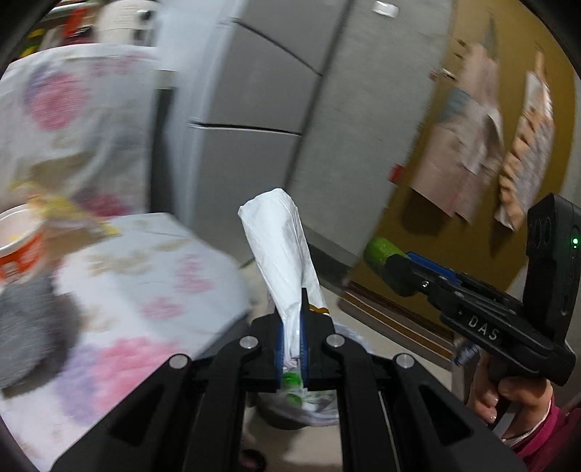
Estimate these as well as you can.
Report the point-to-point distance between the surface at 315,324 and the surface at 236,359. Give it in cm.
4.1 centimeters.
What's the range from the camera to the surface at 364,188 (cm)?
87.2 centimeters.
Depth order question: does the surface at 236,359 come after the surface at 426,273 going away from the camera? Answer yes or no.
No.
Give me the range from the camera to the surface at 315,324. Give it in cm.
9.6 centimeters.
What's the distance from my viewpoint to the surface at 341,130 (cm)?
81.8 centimeters.
